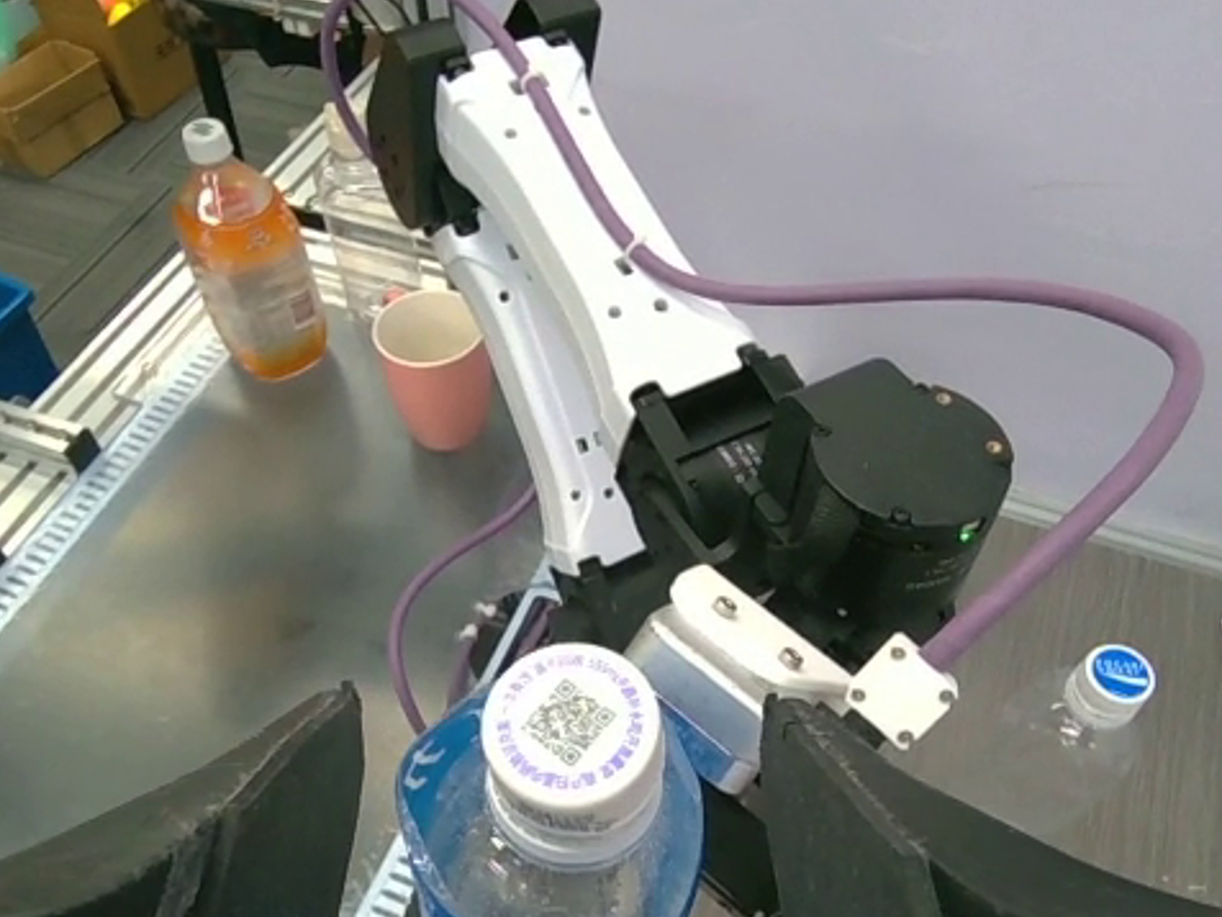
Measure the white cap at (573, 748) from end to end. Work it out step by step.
Physical span ≈ 3.6 cm
Edge pixels: (573, 646), (573, 864)
Span in pixels = 864 − 646 = 218 px
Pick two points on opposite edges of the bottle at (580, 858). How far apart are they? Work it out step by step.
Physical span ≈ 5.7 cm
Edge pixels: (420, 896), (702, 830)
Span in pixels = √((702 − 420)² + (896 − 830)²) = 290 px
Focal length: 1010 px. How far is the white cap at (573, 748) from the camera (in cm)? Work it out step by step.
Distance = focal length × physical span ÷ span in pixels = 1010 × 3.6 ÷ 218 = 16.7 cm
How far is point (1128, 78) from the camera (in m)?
0.56
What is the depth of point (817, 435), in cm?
28.4
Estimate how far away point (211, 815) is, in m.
0.09
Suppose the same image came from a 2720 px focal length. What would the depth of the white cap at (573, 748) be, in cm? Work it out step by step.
Distance = focal length × physical span ÷ span in pixels = 2720 × 3.6 ÷ 218 = 44.9 cm
